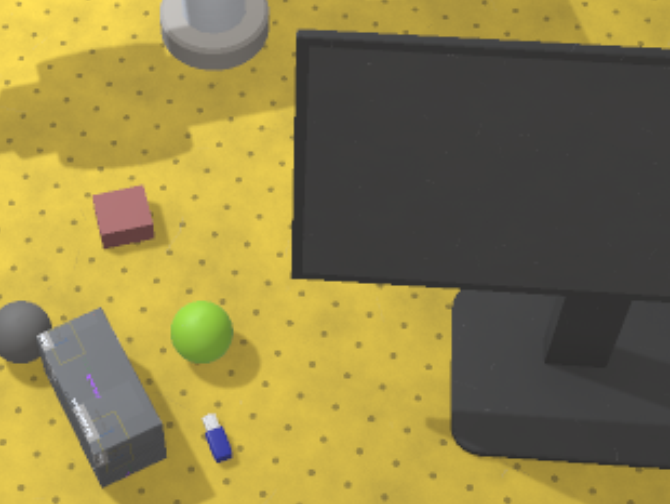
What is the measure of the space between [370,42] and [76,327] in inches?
18.08

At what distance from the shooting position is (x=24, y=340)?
4.519 ft

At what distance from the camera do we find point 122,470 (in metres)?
1.350

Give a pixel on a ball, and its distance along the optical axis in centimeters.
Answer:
(18, 332), 137.5 centimeters

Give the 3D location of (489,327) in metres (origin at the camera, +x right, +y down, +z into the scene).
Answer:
(0.141, 0.069, 1.445)

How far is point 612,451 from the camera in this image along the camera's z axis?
1.386 m

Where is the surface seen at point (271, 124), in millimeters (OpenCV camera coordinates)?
(-64, -128, 1568)

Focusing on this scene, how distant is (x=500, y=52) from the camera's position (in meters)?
1.037

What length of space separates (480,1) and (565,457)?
525mm

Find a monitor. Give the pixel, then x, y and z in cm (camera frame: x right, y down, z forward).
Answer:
(601,215), at (20.1, -2.8, 119.7)

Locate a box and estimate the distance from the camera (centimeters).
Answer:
[102, 396], 132.7 centimeters

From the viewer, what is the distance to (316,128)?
111.9cm

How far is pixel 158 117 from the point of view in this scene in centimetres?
156.8

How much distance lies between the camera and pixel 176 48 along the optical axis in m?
1.588

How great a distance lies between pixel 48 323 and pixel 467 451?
0.389m

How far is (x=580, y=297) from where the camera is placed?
1.323m

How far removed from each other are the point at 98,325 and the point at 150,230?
148 mm
